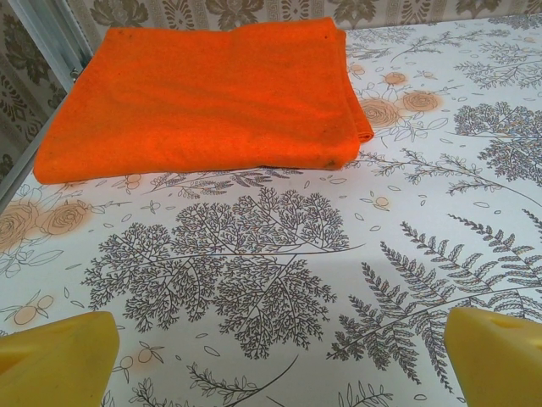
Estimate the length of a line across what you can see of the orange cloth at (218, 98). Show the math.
Real size ≈ 23.4 cm
Edge pixels: (61, 107), (352, 92)
Size in the image = √((352 - 61)² + (107 - 92)²) = 291 px
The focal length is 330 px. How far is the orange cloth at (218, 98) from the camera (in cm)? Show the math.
Distance from the camera = focal length · real size / size in the image = 330 · 23.4 / 291 = 26.5 cm
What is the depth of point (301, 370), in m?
0.150
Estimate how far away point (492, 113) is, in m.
0.252
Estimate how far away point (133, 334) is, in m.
0.168
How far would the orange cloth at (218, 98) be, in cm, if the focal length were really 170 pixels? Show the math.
Distance from the camera = focal length · real size / size in the image = 170 · 23.4 / 291 = 13.7 cm
